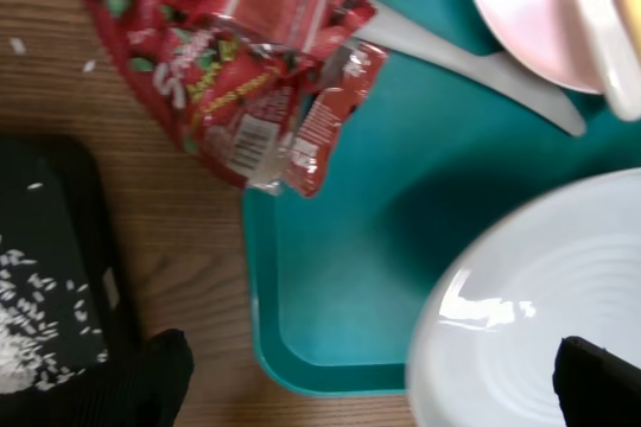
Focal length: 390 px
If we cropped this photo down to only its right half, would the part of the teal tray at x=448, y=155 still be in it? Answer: yes
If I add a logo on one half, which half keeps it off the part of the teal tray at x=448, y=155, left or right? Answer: left
